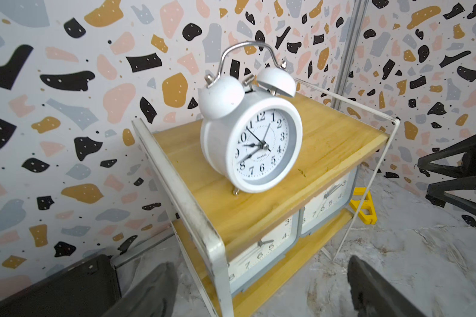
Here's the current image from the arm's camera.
- How far left or right should I steer the arm to line up with the white bell at 219,98?
- The sideways correction needed to align the end effector with the white bell at 219,98 is 30 millimeters left.
- up/down in my cam frame to face the white bell at 219,98
- In this camera frame, the fingers aim at the white bell at 219,98 once they move up.
- Tell me whether the jaws would still fall short of the white bell at 219,98 once pushed 150 millimeters along their axis.
- nope
